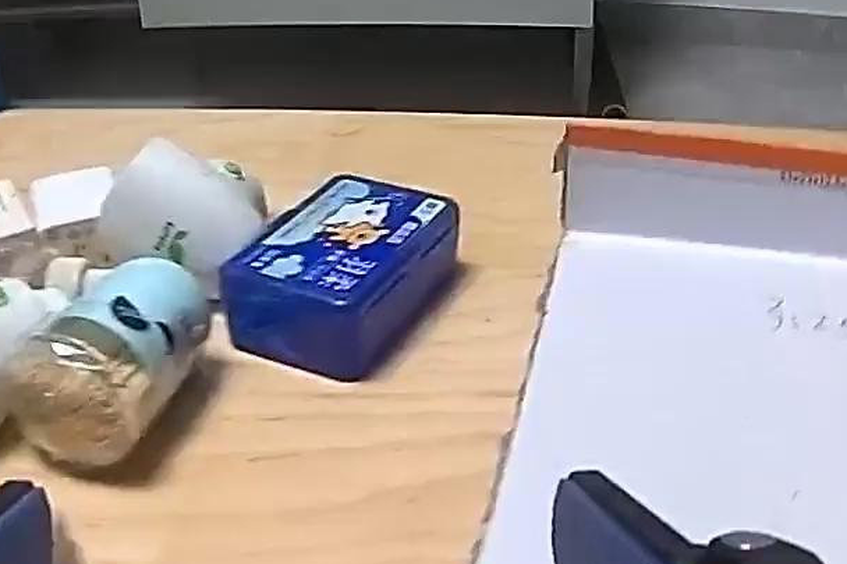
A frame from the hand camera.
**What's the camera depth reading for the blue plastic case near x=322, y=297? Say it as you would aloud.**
Thirty-four centimetres.

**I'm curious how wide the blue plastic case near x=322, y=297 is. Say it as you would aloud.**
Seven centimetres.

